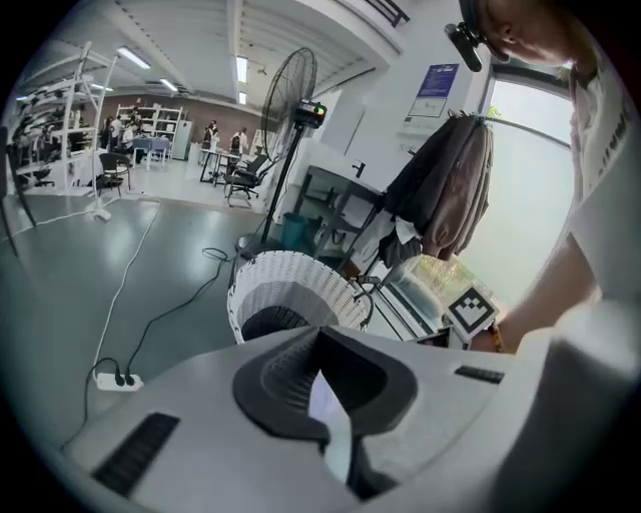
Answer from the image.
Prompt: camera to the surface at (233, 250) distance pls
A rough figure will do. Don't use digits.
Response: one hundred two centimetres

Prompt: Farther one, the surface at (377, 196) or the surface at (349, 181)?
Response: the surface at (377, 196)

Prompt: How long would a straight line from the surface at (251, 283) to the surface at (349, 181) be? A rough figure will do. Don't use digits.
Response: seventy-nine centimetres

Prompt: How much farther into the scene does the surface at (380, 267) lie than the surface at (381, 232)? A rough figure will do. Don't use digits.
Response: thirty-five centimetres

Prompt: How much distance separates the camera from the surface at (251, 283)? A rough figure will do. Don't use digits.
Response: forty-seven centimetres

